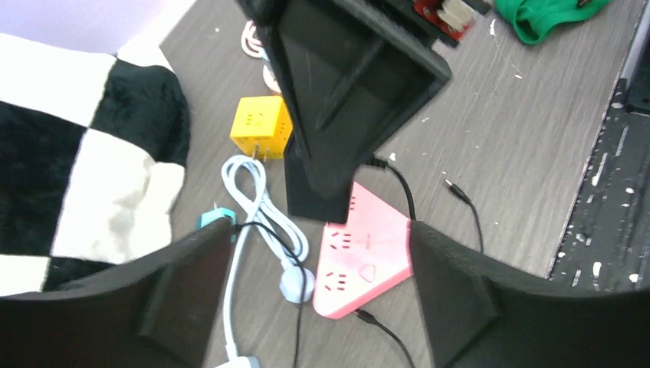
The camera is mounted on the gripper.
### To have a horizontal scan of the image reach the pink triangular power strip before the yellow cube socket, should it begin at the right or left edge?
right

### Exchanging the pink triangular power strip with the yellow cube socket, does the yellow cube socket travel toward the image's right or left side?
right

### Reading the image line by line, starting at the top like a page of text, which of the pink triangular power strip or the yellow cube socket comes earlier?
the yellow cube socket

